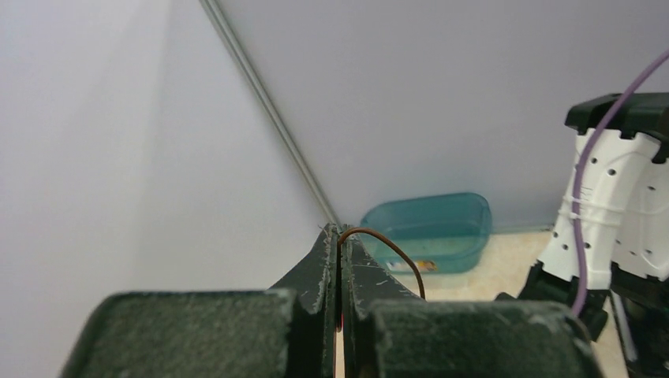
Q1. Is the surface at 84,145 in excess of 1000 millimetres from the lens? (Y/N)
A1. N

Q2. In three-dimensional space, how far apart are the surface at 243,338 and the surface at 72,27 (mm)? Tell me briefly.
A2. approx 811 millimetres

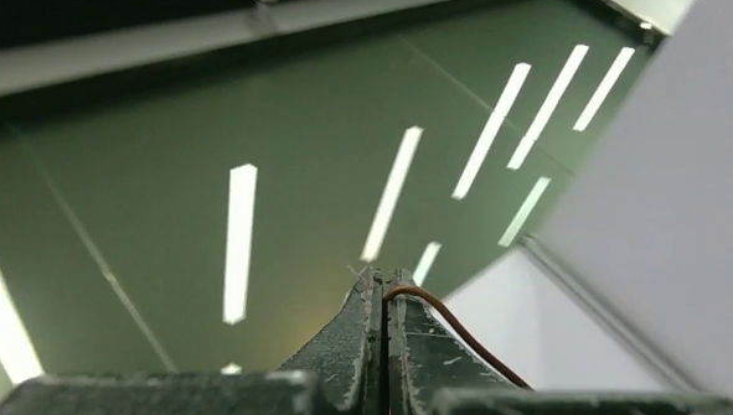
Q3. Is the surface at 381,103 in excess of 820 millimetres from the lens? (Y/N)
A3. Y

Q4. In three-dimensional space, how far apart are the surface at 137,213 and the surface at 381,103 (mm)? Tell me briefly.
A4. approx 844 millimetres

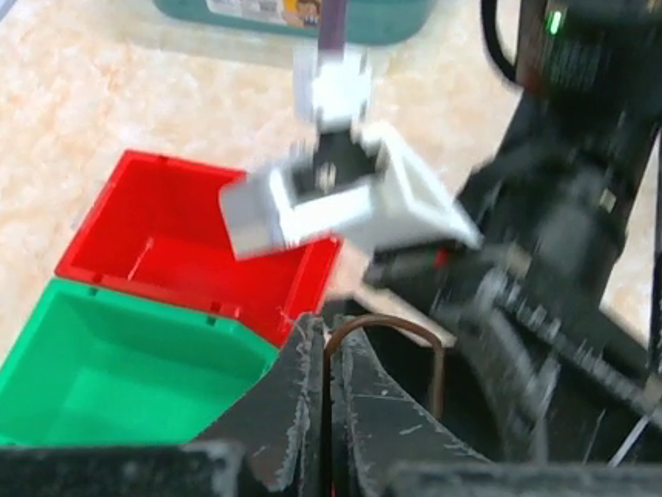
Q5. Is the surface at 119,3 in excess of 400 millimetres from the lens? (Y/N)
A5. Y

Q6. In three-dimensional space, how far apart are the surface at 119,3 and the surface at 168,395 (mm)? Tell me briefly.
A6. approx 475 millimetres

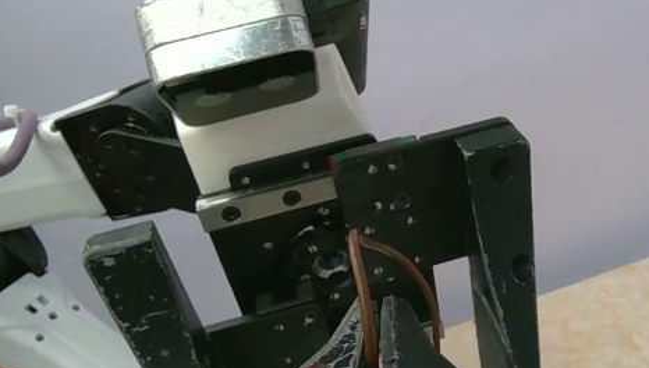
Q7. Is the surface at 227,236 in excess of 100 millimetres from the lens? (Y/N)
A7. Y

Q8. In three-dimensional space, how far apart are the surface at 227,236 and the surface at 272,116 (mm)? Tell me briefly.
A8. approx 45 millimetres

